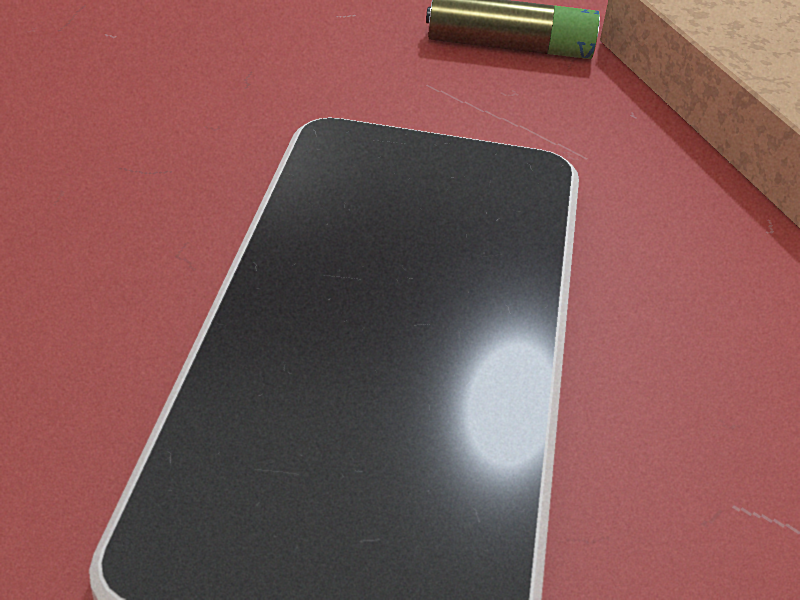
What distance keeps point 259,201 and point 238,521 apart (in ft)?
0.33

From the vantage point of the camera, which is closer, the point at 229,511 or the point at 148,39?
the point at 229,511

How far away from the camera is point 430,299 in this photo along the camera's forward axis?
22.4 centimetres

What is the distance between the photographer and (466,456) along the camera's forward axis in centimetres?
19.2

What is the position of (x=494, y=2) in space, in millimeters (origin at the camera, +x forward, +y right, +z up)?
(318, 28, 88)

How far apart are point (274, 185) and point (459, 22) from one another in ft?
0.32

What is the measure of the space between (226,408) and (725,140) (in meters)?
0.16

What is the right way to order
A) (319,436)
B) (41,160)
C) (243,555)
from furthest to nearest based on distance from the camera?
(41,160)
(319,436)
(243,555)

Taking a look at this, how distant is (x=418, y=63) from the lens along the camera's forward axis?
0.32 m

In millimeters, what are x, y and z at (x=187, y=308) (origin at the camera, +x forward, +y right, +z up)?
(229, -45, -2)

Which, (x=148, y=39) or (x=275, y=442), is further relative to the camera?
(x=148, y=39)

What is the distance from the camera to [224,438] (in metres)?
0.19

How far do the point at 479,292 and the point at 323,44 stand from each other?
0.13 m

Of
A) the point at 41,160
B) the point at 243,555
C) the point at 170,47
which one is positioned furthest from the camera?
the point at 170,47

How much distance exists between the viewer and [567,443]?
0.21 m

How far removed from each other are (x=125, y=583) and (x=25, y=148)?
5.53 inches

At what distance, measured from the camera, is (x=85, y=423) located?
0.665ft

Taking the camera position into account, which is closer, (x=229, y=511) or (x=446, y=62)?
(x=229, y=511)

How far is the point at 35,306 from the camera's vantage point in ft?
0.74

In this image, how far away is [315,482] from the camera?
18.5 cm

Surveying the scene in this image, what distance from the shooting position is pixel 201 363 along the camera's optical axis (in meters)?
0.20

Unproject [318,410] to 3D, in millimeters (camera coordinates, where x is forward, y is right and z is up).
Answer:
(198, -15, -20)

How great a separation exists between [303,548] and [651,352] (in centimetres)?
9.2
